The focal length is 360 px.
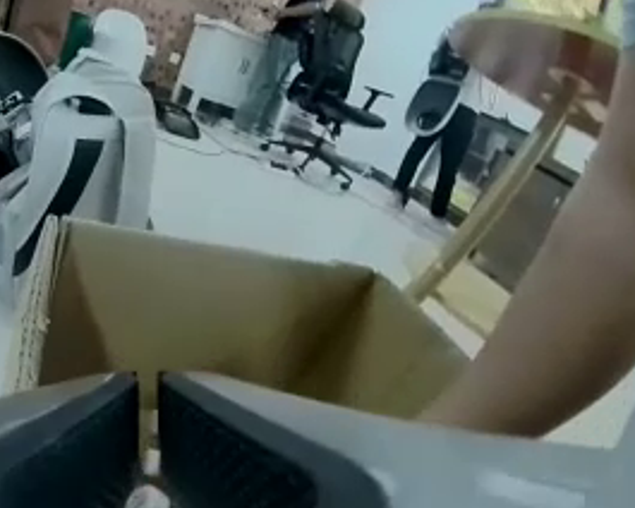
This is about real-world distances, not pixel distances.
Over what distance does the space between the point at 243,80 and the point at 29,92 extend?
260.5 centimetres

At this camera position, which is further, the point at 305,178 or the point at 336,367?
the point at 305,178

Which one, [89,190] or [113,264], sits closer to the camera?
[113,264]

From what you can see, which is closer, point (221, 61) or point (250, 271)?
point (250, 271)

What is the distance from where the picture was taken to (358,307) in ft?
1.699

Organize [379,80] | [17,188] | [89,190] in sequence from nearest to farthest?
[17,188] < [89,190] < [379,80]

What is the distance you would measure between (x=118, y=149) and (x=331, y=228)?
1.310 m

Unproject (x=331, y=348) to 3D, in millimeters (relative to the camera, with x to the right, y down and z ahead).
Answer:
(23, 131, 530)

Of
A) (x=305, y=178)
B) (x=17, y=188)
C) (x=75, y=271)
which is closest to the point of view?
(x=75, y=271)

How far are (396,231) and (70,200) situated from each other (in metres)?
2.007

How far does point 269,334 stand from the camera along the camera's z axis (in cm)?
46.9

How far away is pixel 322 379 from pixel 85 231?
38.5 cm

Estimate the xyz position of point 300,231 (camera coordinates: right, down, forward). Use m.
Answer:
(-0.064, -0.090, 1.492)

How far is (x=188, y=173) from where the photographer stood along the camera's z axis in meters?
1.458

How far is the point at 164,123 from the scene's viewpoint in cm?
192.1

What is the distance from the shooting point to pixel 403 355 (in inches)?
18.50

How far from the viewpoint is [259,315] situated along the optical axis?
1.461 feet

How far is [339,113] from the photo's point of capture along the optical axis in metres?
2.321

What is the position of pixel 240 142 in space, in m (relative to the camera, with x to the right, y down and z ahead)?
(-0.512, -0.796, 2.495)

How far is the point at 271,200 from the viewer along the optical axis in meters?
1.661

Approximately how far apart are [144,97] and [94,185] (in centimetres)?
16.7

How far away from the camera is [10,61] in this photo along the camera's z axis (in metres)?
0.460

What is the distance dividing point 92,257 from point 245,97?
9.794 ft
